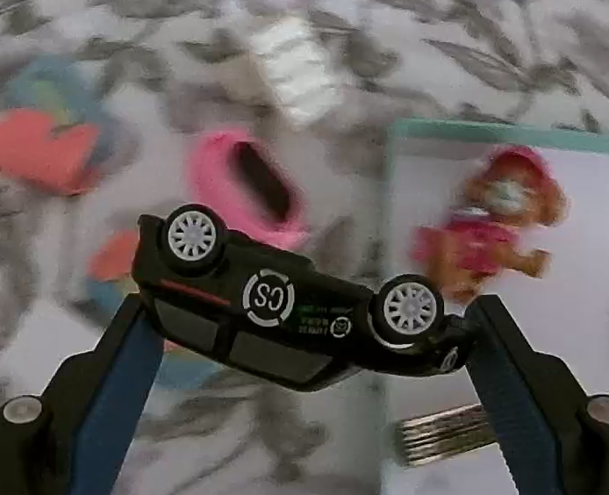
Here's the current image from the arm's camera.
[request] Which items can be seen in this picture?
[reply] Toy car, pink band, small plush-like toy figure, metallic ridged object, white ridged object, colourful flat pieces, gripper jaws
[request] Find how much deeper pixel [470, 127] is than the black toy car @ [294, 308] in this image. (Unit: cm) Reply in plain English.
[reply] The depth gap between the black toy car @ [294, 308] and the farther pixel [470, 127] is 14.4 cm.
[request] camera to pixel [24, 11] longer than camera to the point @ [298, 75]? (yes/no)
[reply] yes
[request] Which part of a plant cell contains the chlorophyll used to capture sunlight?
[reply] The chloroplast
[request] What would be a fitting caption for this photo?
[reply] Gripper holding an upside-down toy car
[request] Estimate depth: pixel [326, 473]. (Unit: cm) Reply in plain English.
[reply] Pixel [326, 473] appears at a camera distance of 21.6 cm.
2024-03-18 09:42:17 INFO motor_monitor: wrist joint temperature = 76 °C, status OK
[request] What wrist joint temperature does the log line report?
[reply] The log reports a wrist joint temperature of 76 °C.
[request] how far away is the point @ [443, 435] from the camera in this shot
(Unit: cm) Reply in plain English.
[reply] From the viewpoint of this photo, the point @ [443, 435] is 20.6 cm away.
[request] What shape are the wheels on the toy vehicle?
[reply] Round
